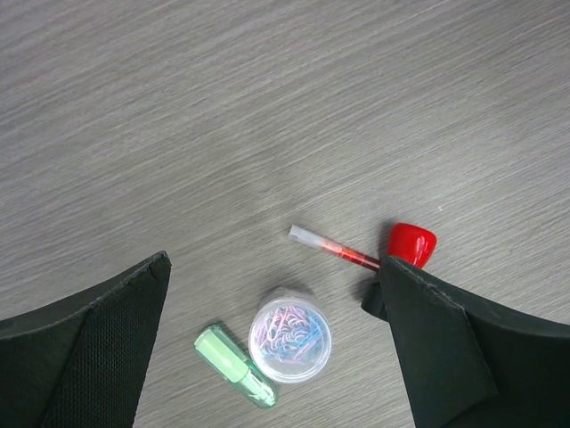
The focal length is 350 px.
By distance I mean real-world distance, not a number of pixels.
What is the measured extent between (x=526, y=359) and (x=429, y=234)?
0.699 ft

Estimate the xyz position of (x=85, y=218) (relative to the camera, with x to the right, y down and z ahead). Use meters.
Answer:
(-0.168, 0.002, 0.292)

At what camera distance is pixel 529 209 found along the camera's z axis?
29.5cm

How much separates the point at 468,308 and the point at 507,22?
308mm

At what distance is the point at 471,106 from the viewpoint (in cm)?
29.2

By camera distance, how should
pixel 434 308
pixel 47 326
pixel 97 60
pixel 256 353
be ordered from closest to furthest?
pixel 47 326
pixel 434 308
pixel 256 353
pixel 97 60

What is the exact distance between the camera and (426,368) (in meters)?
0.10

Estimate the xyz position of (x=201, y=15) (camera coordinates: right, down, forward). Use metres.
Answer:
(-0.069, -0.165, 0.287)

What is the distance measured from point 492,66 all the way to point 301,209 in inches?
7.90

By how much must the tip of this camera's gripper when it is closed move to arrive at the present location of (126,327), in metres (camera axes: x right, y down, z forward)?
(-0.046, 0.016, -0.043)

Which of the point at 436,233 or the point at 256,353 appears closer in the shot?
the point at 256,353

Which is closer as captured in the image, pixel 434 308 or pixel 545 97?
pixel 434 308

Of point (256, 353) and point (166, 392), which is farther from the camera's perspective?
point (166, 392)

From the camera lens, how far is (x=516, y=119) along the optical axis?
292mm

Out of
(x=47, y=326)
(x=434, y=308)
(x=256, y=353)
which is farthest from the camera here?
(x=256, y=353)

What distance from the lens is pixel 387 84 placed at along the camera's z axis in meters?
0.29

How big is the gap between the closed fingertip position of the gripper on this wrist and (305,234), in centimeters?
13.5

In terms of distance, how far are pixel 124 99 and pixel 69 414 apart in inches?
10.54

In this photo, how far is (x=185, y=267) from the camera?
0.966 feet

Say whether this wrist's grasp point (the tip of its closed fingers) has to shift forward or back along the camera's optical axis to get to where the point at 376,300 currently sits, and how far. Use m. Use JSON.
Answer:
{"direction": "forward", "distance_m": 0.117}

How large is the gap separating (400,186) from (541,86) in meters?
0.15

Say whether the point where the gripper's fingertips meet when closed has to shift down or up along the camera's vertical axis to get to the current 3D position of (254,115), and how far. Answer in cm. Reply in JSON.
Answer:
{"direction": "up", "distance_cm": 10.2}

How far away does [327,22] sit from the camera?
0.29 m

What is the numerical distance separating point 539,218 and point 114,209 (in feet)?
1.18

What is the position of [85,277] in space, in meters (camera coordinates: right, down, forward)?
(-0.170, 0.052, 0.294)

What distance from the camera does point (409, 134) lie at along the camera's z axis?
11.50 inches

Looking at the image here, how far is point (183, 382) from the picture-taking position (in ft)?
0.98
